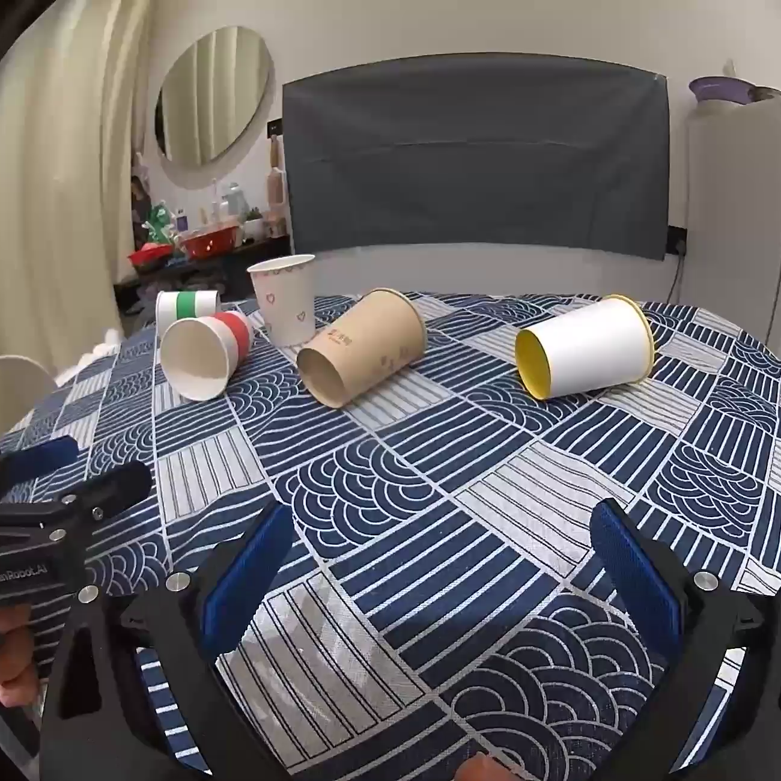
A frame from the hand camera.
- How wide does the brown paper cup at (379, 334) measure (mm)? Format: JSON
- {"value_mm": 55}
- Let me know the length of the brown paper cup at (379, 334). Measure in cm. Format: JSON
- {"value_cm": 10.1}
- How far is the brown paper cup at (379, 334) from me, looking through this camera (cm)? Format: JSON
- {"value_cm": 25.7}
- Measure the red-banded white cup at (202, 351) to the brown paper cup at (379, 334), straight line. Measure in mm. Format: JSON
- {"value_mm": 165}
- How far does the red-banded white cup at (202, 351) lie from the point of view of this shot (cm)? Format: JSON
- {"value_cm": 27.5}
